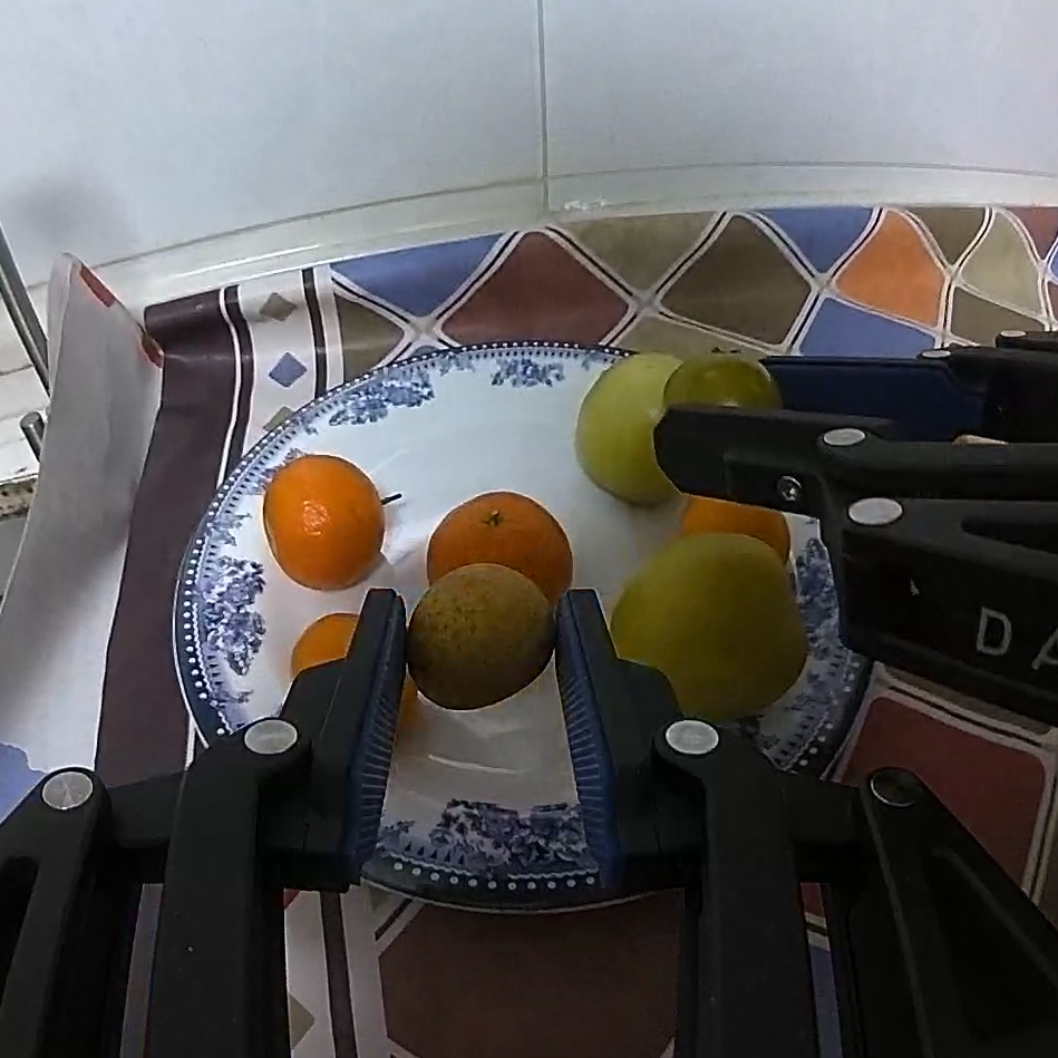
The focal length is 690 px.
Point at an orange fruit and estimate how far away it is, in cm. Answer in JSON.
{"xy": [322, 505], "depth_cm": 19.0}
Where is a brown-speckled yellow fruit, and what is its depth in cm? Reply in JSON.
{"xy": [484, 625], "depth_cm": 11.4}
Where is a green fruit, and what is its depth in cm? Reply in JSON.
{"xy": [707, 611], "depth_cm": 14.6}
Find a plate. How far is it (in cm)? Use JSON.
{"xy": [477, 812], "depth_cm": 14.6}
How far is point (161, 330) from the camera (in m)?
0.28
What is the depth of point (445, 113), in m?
0.28
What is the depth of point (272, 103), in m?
0.26
